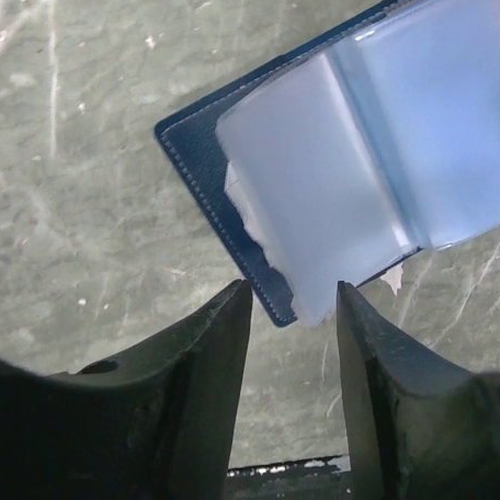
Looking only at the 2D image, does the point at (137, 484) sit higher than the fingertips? no
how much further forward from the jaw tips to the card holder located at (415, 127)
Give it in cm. 6.1 centimetres
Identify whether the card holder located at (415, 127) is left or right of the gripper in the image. right
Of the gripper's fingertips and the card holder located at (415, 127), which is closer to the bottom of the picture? the gripper's fingertips
